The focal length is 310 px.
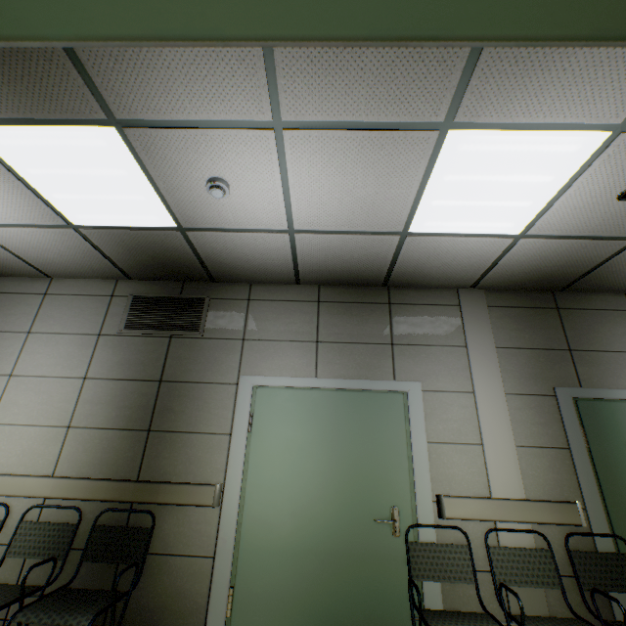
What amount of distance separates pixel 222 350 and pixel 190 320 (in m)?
0.54

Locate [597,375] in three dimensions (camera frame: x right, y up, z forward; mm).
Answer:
(2929, -640, 3227)

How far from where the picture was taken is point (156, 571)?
8.66 ft

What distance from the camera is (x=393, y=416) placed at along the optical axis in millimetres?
3074

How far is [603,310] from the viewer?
3.51m

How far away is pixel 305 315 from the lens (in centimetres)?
356

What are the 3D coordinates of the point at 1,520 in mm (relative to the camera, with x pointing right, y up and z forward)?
(-2735, -1825, 2748)

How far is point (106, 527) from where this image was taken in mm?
2711

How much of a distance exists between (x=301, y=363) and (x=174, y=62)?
258 cm

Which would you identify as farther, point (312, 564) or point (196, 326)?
point (196, 326)

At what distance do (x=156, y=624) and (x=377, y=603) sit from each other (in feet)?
5.83

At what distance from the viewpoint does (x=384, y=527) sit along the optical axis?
8.88ft

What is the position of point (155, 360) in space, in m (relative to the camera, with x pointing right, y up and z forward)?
(-1.71, -0.51, 3.38)

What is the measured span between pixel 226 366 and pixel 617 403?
13.0 ft

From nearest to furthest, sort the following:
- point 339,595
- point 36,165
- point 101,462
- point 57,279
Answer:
point 36,165 < point 339,595 < point 101,462 < point 57,279

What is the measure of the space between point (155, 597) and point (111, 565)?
47 centimetres

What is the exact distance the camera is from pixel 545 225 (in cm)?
259

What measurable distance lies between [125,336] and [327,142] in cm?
298

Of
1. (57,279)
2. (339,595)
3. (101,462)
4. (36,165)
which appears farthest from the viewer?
(57,279)

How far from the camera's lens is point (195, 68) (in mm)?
1622

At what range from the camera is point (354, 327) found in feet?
11.4

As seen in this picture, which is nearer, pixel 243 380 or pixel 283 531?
pixel 283 531
